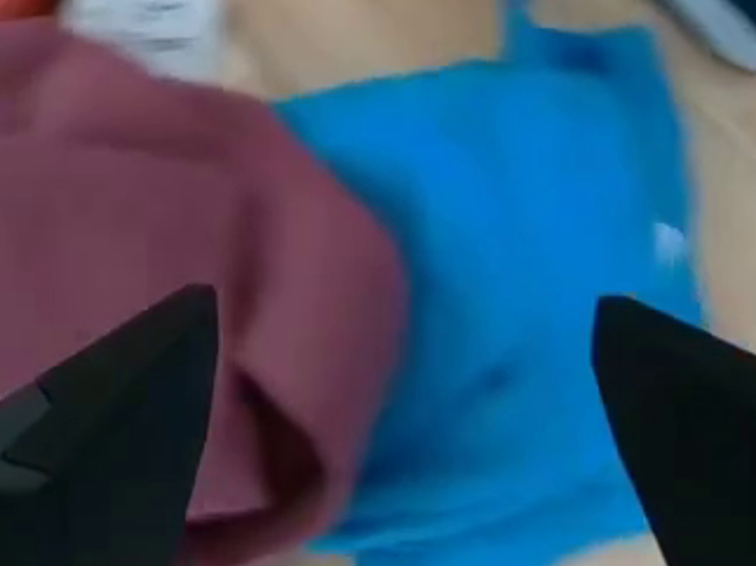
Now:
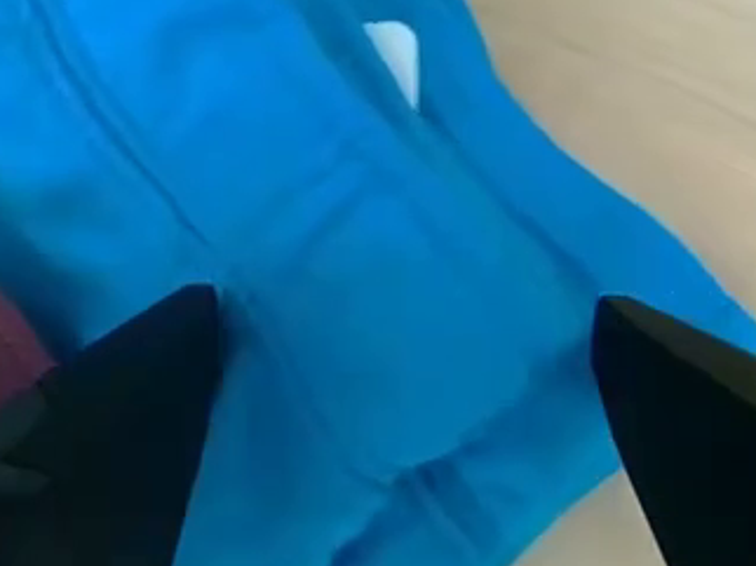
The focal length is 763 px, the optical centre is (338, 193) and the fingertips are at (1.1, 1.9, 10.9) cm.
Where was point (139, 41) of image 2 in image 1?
[541, 172]
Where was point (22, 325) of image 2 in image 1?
[405, 296]
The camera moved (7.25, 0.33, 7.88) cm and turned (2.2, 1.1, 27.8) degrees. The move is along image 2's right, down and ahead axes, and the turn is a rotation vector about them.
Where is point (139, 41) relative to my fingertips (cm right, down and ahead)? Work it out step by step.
In image 1: (541, 172)
Lens distortion: small
With the camera's turn undone = (541, 172) rotated by (-2.2, -1.1, -27.8) degrees = (499, 112)
Parallax in x = 499 - 139 = 360 px
Pixels from centre = 499 - 338 = 161 px
Depth = (focal length * move right - pixels from centre * move ahead) / parallax = (763 * 7.25 - 161 * 7.88) / 360 = (5531.75 - 1268.68) / 360 = 4263.07 / 360 = 11.8 cm
Right of the camera = (x - centre x) * depth / focal length = (139 - 338) * 11.8 / 763 = -3.1 cm
Down from the camera = (y - centre y) * depth / focal length = (41 - 193) * 11.8 / 763 = -2.4 cm
From the fingertips = (right, down, depth) - fingertips = (-3.1, -2.4, 11.8) - (1.1, 1.9, 10.9) = (-4.2, -4.3, 0.9) cm
Between the fingers? no
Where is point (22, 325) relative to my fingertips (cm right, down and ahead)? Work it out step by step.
In image 1: (405, 296)
Lens distortion: small
With the camera's turn undone = (405, 296) rotated by (-2.2, -1.1, -27.8) degrees = (438, 285)
Parallax in x = 438 - 22 = 416 px
Pixels from centre = 438 - 338 = 100 px
Depth = (focal length * move right - pixels from centre * move ahead) / parallax = (763 * 7.25 - 100 * 7.88) / 416 = (5531.75 - 788) / 416 = 4743.75 / 416 = 11.4 cm
Right of the camera = (x - centre x) * depth / focal length = (22 - 338) * 11.4 / 763 = -4.7 cm
Down from the camera = (y - centre y) * depth / focal length = (325 - 193) * 11.4 / 763 = 2.0 cm
From the fingertips = (right, down, depth) - fingertips = (-4.7, 2.0, 11.4) - (1.1, 1.9, 10.9) = (-5.8, 0.1, 0.5) cm
Between the fingers? no
